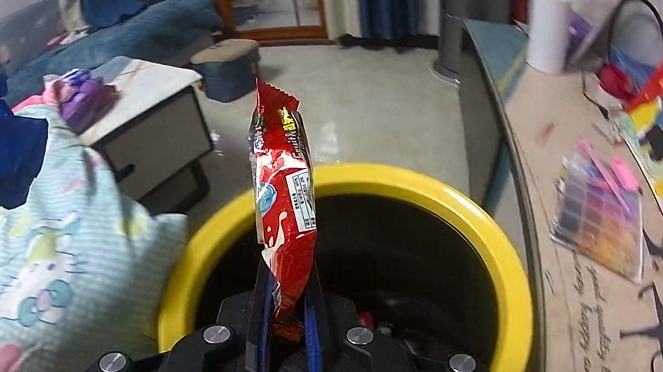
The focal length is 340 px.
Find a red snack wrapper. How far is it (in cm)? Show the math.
Location: (278, 143)
Edge pixels: (255, 212), (314, 207)
Apparent size = sqrt((314 - 255)**2 + (212 - 207)**2) = 59 px
True size ~ 2.2 cm
Depth = focal length * true size / apparent size = 340 * 2.2 / 59 = 12.7 cm
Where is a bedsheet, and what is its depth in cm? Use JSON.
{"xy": [33, 261], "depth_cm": 20.3}
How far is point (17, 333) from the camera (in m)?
0.158
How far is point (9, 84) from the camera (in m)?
1.687
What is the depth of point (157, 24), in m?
1.654
